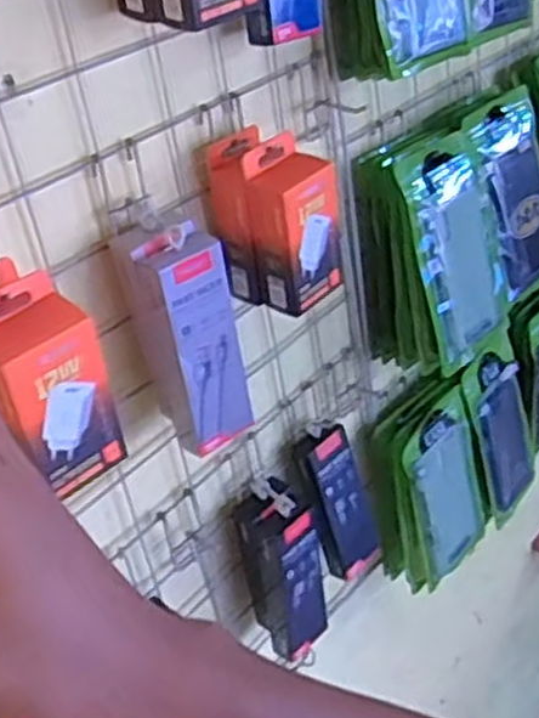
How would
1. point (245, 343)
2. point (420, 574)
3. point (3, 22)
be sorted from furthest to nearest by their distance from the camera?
point (420, 574) → point (245, 343) → point (3, 22)

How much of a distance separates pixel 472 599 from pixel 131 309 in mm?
904

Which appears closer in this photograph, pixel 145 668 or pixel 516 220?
pixel 145 668

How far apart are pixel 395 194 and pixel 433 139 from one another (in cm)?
7.3

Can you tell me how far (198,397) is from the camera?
62.3cm

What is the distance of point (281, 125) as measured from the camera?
699 millimetres

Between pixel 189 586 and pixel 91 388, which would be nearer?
pixel 91 388

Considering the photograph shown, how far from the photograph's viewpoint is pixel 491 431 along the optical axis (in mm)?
996

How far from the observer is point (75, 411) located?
522 mm

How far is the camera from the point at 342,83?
0.73 metres

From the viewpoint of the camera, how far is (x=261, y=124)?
690mm

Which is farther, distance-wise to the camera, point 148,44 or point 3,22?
point 148,44

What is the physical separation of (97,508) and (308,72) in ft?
1.23

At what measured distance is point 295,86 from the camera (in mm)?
698

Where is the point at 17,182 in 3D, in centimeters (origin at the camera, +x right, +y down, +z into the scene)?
(-14.9, -10.6, 54.3)

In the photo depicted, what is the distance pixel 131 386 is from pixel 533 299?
0.59 meters

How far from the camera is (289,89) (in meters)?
0.69

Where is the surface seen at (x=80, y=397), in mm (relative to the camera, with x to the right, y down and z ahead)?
(-105, 21, 519)

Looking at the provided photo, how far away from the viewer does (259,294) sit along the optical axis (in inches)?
26.62

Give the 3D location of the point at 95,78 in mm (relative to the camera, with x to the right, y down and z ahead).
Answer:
(-109, -177, 562)

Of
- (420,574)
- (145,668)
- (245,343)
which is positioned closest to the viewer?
(145,668)
